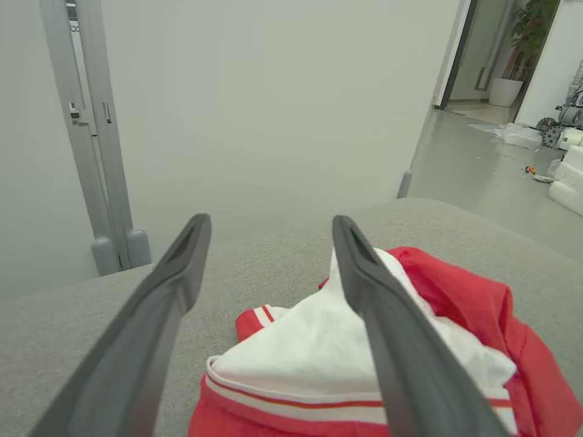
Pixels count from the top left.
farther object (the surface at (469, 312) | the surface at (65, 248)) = The surface at (65, 248).
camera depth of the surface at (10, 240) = 0.461 m.
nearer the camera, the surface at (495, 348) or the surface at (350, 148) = The surface at (495, 348).
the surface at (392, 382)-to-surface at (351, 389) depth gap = 0.085 m.
